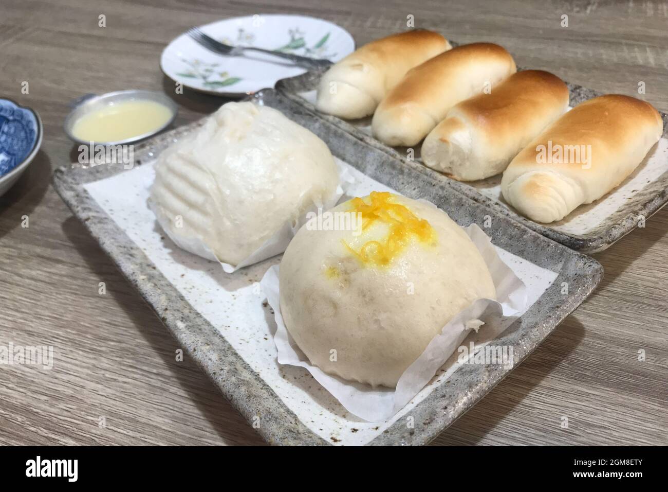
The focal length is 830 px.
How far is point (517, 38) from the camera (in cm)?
61.5
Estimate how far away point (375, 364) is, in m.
0.331
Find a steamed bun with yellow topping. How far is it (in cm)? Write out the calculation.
Pixel: (377, 286)
Opposite edges: (289, 332), (467, 238)
Size in the image = sqrt((467 - 289)^2 + (332 - 238)^2) = 201 px
Real size: about 8.2 cm
Distance = focal length * real size / size in the image = 830 * 8.2 / 201 = 33.9 cm
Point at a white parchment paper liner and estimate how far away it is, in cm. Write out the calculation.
Pixel: (433, 353)
Opposite edges: (278, 363), (525, 294)
Size in the image = sqrt((525 - 278)^2 + (363 - 294)^2) = 256 px
Real size: about 10.4 cm
Distance = focal length * real size / size in the image = 830 * 10.4 / 256 = 33.7 cm
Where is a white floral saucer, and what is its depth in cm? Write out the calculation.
Pixel: (253, 64)
Opposite edges: (163, 70), (349, 34)
Size in the image = sqrt((349 - 163)^2 + (70 - 34)^2) = 189 px
Real size: about 13.5 cm
Distance = focal length * real size / size in the image = 830 * 13.5 / 189 = 59.3 cm
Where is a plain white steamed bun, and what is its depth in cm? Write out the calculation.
Pixel: (240, 180)
Opposite edges: (157, 215), (325, 145)
Size in the image = sqrt((325 - 157)^2 + (215 - 145)^2) = 182 px
Real size: about 8.9 cm
Distance = focal length * real size / size in the image = 830 * 8.9 / 182 = 40.6 cm
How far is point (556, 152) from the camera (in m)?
0.404
